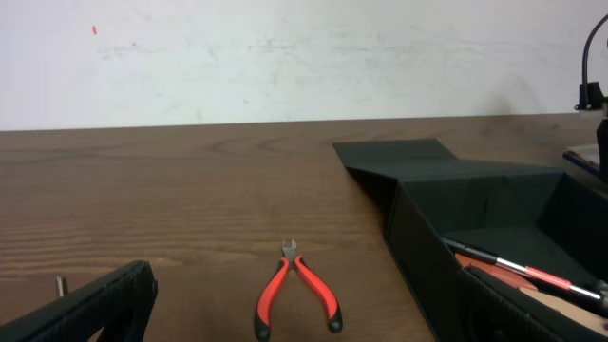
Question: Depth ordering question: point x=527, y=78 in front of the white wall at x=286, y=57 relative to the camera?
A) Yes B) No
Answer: B

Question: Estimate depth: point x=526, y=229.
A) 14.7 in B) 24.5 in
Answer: A

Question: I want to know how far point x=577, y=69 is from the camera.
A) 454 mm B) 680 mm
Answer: B

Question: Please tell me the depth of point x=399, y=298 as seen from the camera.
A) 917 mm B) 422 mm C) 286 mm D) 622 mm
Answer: C

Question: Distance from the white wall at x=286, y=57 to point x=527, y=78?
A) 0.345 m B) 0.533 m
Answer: B

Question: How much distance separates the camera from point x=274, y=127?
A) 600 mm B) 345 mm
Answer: A

